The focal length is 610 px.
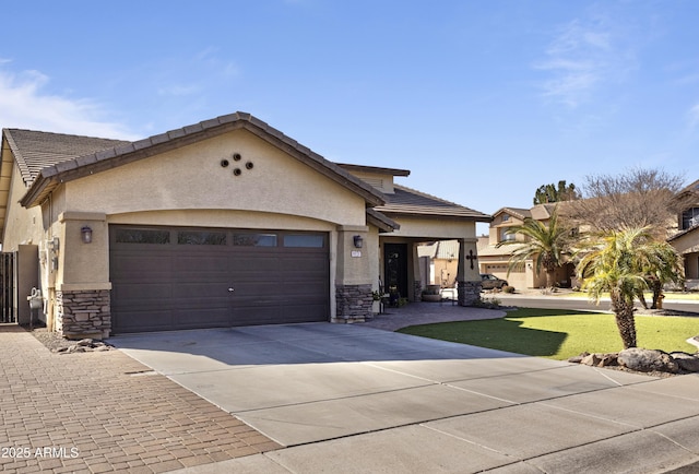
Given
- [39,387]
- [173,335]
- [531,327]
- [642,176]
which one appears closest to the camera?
[39,387]

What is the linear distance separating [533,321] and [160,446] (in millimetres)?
14696

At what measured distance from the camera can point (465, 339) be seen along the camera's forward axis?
46.9 feet

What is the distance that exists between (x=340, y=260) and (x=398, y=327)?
246 centimetres

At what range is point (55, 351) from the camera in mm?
11758

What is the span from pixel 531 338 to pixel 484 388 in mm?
6176

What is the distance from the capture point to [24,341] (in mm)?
13359

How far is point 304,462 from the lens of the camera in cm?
571

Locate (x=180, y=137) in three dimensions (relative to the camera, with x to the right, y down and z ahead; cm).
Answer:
(-391, -232, 1408)

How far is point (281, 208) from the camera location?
626 inches

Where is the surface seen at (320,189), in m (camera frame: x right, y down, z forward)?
(-0.80, -1.31, 16.72)

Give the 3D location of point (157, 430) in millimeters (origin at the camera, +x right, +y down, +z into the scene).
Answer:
(-2077, 2101, 6578)

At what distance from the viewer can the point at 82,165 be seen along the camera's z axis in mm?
12891

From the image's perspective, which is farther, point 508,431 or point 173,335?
point 173,335

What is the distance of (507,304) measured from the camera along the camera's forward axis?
29766 millimetres

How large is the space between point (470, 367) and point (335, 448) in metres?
5.02

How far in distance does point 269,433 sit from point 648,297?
30490 millimetres

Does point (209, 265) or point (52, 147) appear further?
point (52, 147)

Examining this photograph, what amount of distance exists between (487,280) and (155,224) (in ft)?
119

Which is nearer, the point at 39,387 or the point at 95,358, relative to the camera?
the point at 39,387

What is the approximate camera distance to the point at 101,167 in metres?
13.3

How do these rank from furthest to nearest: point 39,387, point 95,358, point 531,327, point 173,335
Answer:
point 531,327
point 173,335
point 95,358
point 39,387

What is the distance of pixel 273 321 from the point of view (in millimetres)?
16047
